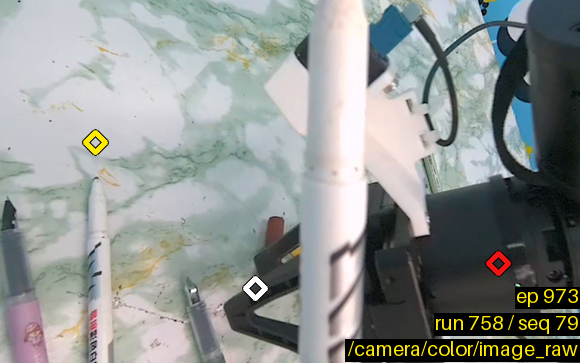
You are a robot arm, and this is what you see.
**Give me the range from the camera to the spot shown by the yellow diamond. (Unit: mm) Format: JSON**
{"answer_mm": 239}

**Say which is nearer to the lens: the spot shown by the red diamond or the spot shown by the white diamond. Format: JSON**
{"answer": "spot shown by the red diamond"}

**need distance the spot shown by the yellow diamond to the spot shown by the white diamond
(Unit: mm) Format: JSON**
{"answer_mm": 116}

